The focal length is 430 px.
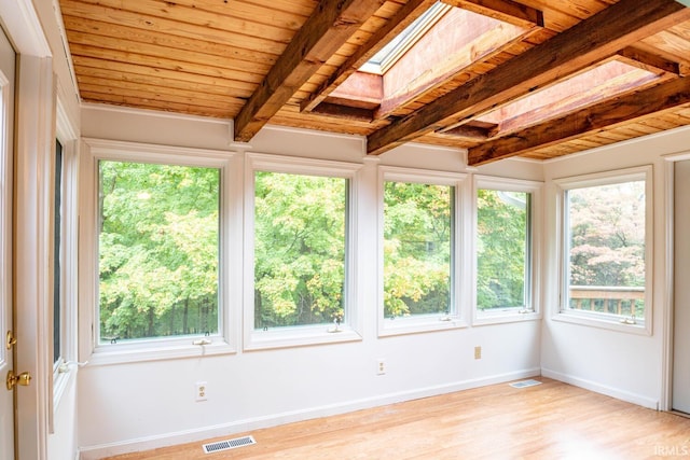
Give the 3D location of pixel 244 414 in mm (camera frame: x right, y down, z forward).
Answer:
(-726, 1328, 3119)

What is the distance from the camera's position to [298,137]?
3340 mm

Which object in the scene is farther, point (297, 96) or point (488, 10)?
point (297, 96)

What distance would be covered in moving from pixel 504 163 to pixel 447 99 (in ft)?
6.37

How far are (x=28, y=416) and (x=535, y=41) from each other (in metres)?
2.45

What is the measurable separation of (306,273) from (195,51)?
74.2 inches

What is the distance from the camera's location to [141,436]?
283 centimetres

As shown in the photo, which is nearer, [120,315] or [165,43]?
[165,43]

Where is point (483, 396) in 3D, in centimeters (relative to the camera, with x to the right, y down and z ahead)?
(122, 147, 380)

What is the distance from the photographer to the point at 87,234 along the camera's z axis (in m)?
2.71

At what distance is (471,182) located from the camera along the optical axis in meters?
4.08

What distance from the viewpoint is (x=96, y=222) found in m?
2.78

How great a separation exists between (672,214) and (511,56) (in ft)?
7.83

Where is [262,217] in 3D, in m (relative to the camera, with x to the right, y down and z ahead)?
(-0.63, -0.10, 3.28)

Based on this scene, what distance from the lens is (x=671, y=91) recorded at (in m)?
2.42

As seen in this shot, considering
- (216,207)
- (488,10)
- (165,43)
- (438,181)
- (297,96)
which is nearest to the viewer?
(488,10)

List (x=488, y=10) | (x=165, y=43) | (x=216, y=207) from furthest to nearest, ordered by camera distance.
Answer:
(x=216, y=207)
(x=165, y=43)
(x=488, y=10)

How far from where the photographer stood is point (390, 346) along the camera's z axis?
144 inches

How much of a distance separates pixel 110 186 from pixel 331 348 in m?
1.97

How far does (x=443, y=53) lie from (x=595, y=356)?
10.8 ft

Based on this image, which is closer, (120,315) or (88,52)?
(88,52)

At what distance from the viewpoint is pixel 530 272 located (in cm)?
450

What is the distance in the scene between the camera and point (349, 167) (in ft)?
11.5
